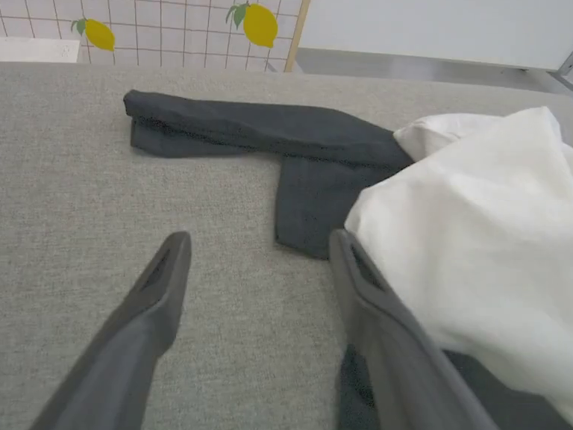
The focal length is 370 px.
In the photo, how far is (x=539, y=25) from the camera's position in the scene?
1256mm

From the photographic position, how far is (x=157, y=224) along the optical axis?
0.192 m

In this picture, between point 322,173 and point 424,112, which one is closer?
point 322,173

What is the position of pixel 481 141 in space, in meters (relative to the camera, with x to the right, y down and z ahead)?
(0.103, -0.039, 0.205)

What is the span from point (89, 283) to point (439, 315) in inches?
5.86

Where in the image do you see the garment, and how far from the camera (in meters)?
(515,259), 0.144 meters

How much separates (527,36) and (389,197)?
1.466m

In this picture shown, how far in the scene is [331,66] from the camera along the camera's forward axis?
1145 mm

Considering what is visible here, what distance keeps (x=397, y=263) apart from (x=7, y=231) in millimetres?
183

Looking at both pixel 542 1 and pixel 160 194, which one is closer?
pixel 160 194

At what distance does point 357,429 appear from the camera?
0.492ft

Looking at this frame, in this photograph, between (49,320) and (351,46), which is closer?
(49,320)

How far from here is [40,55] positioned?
2.130 ft

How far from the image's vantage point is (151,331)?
0.080 m

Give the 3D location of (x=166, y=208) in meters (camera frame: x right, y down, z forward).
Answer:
(-0.068, -0.004, 0.201)

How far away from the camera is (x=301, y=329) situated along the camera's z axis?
0.176 metres

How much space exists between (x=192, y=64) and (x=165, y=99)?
659 mm

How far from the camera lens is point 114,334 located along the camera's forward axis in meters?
0.073
